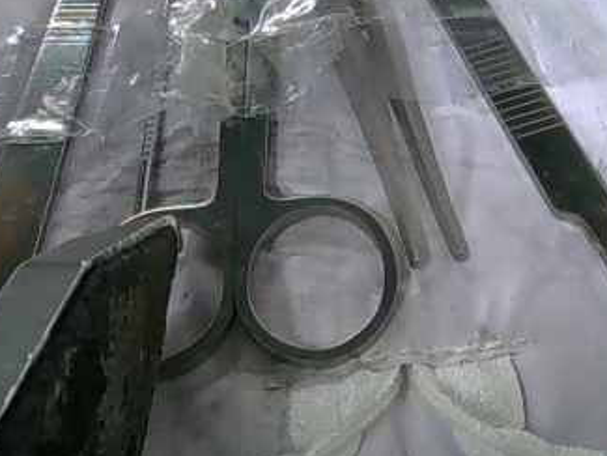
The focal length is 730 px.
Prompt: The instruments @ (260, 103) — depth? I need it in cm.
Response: Roughly 12.5 centimetres.

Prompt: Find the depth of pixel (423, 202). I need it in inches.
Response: Roughly 4.3 inches.

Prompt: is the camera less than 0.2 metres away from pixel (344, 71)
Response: Yes.

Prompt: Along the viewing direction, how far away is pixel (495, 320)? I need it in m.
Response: Roughly 0.094 metres.

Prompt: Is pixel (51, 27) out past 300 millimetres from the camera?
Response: No.

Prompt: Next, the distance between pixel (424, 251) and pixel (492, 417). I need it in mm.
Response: Roughly 27 millimetres.

